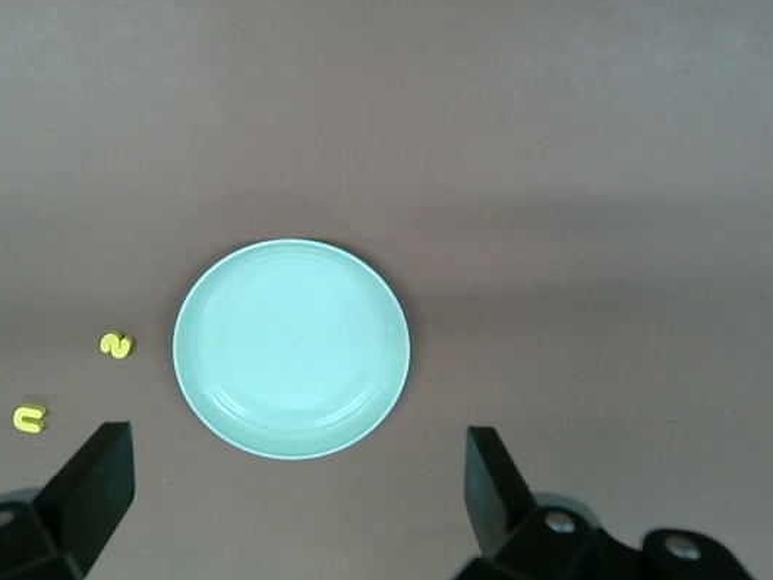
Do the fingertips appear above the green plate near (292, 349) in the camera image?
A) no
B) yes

A

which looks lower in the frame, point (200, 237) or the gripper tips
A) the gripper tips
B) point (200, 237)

A

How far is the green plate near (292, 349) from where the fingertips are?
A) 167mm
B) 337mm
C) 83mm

B

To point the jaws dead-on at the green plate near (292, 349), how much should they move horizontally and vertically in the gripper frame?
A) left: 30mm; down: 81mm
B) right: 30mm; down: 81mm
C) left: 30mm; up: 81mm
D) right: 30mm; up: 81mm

A

